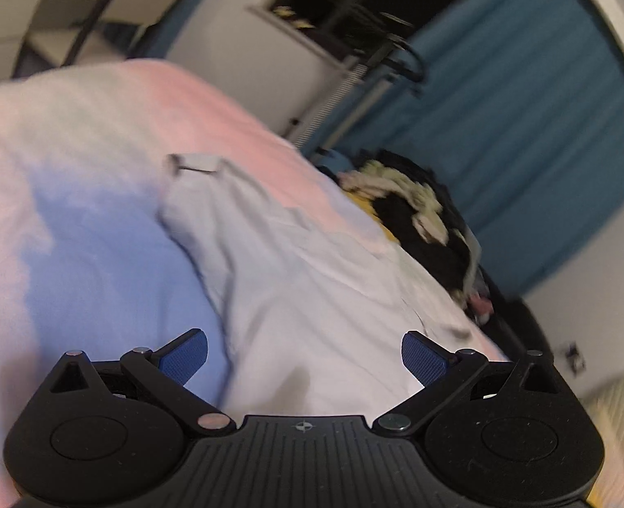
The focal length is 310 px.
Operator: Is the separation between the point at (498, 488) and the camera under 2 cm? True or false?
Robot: False.
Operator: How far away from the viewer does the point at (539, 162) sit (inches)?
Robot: 51.1 in.
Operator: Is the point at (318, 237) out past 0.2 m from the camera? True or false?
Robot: True.
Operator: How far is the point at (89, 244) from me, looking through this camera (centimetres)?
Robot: 16.8 cm.
